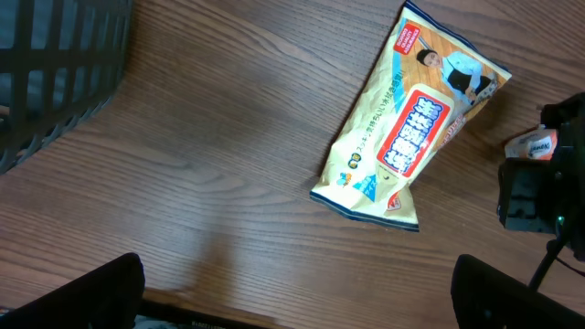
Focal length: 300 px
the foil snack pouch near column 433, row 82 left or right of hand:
right
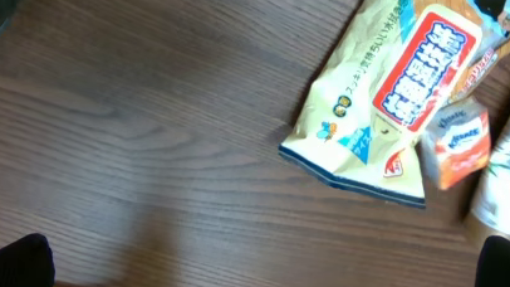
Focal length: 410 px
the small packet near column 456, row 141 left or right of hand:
right
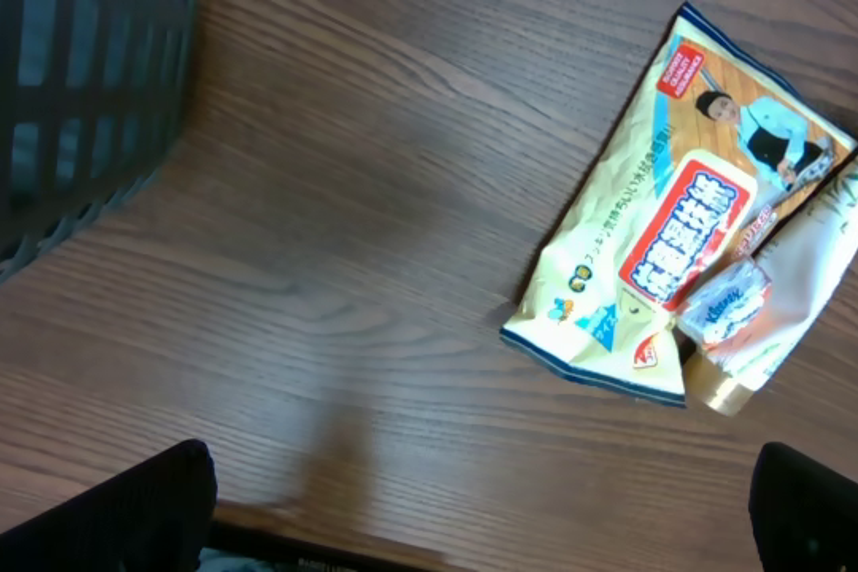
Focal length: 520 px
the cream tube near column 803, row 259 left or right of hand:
right
